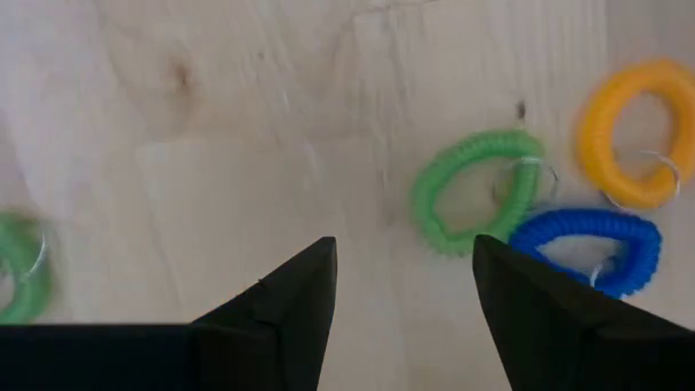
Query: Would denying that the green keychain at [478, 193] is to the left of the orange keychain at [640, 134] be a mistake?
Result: yes
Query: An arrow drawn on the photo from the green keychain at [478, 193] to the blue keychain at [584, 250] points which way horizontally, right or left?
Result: right
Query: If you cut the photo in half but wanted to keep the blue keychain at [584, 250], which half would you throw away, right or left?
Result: left
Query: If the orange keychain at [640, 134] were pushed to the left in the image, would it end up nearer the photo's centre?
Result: yes
